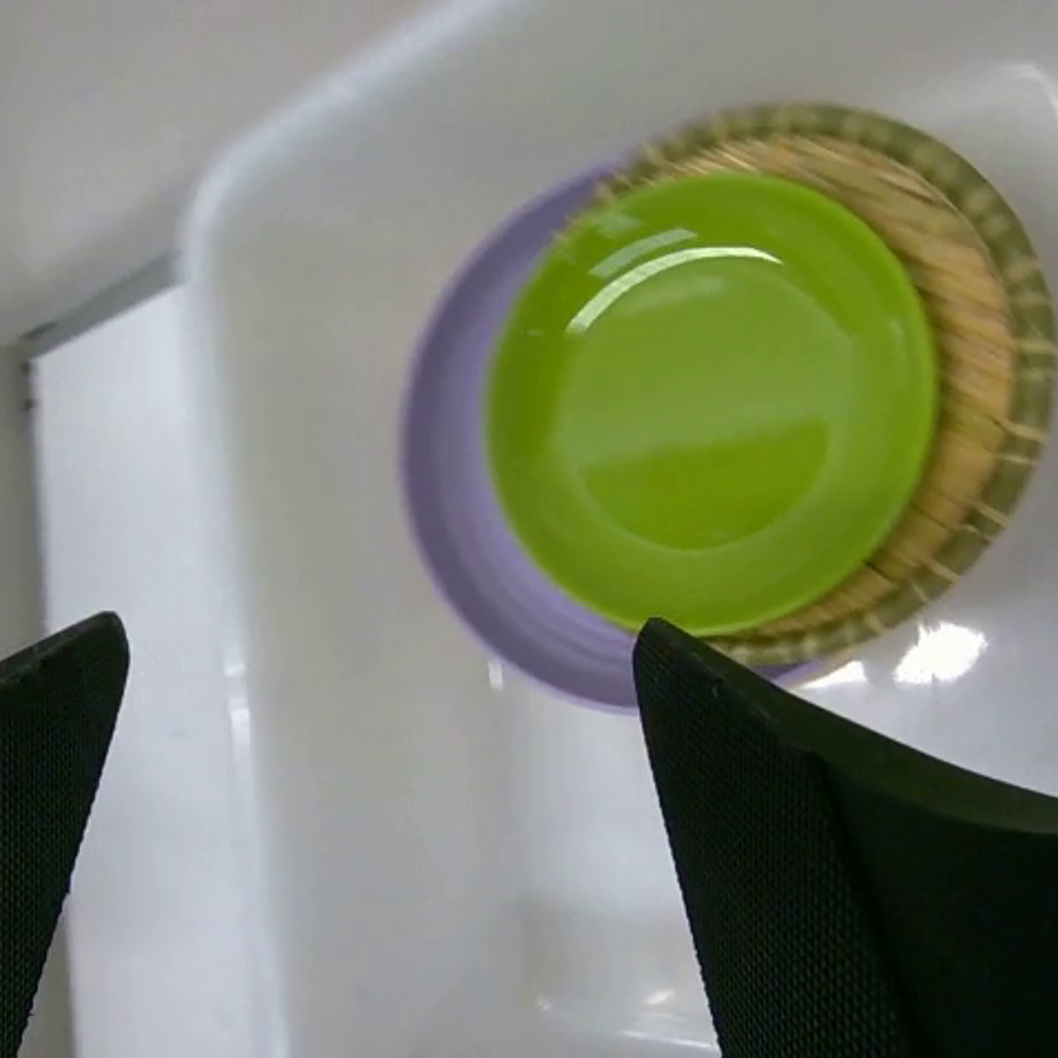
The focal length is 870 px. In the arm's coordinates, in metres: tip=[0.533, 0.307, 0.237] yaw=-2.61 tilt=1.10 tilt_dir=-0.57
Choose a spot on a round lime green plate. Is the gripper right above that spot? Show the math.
Round lime green plate: at (713, 399)
Where the gripper would land: (745, 605)
Gap right in the picture ≈ -0.010 m
Gap up in the picture ≈ 0.067 m
Picture right, in the arm's axes = (cos(yaw), sin(yaw)) = (cos(-2.61), sin(-2.61)) = (-0.862, -0.507)
Picture up, in the arm's axes = (-sin(yaw), cos(yaw)) = (0.507, -0.862)
Move = gap right · picture right + gap up · picture up = -0.010 · (-0.862, -0.507) + 0.067 · (0.507, -0.862) = (0.043, -0.053) m
Target = tip + move = (0.533, 0.307) + (0.043, -0.053) = (0.576, 0.254) m
Distance to move = √(0.043² + (-0.053)²) = 0.068 m
Lined up (within 0.02 m)? 0.068 ≥ 0.02, so no
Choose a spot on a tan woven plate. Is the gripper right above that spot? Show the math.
Tan woven plate: at (959, 242)
Where the gripper would land: (745, 605)
Gap right in the picture ≈ 0.061 m
Gap up in the picture ≈ 0.102 m
Picture right, in the arm's axes = (cos(yaw), sin(yaw)) = (cos(-2.61), sin(-2.61)) = (-0.862, -0.507)
Picture up, in the arm's axes = (-sin(yaw), cos(yaw)) = (0.507, -0.862)
Move = gap right · picture right + gap up · picture up = 0.061 · (-0.862, -0.507) + 0.102 · (0.507, -0.862) = (-0.001, -0.119) m
Target = tip + move = (0.533, 0.307) + (-0.001, -0.119) = (0.532, 0.188) m
Distance to move = √((-0.001)² + (-0.119)²) = 0.119 m
Lined up (within 0.02 m)? 0.119 ≥ 0.02, so no
